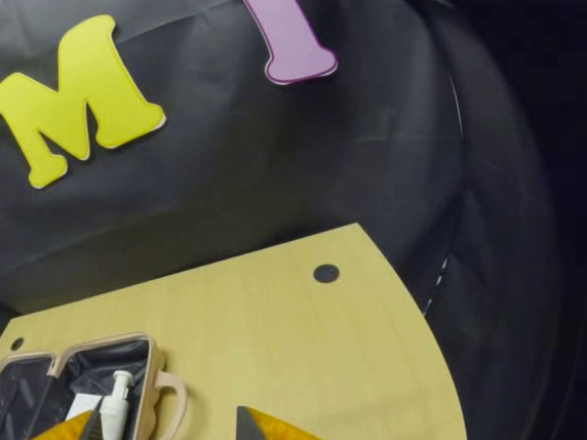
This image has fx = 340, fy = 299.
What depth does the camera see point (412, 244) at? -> 92.1cm
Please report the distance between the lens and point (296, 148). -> 69.7cm
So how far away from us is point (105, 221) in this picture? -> 67.6cm
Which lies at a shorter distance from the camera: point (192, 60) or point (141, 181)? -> point (192, 60)
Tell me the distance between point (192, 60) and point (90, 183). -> 36.4cm
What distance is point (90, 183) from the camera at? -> 62.4cm
